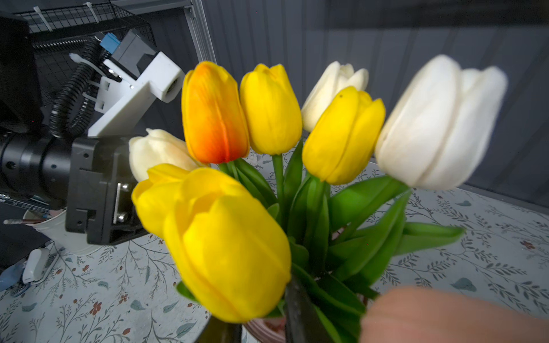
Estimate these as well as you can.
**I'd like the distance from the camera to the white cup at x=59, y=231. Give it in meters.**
The white cup at x=59, y=231 sits about 0.365 m away.

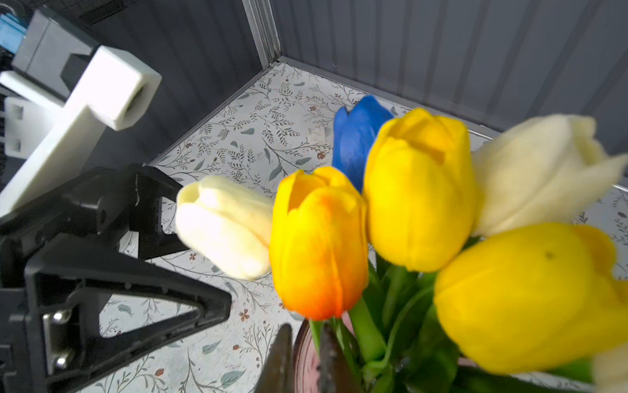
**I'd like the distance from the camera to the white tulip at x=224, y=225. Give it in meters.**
The white tulip at x=224, y=225 sits about 0.097 m away.

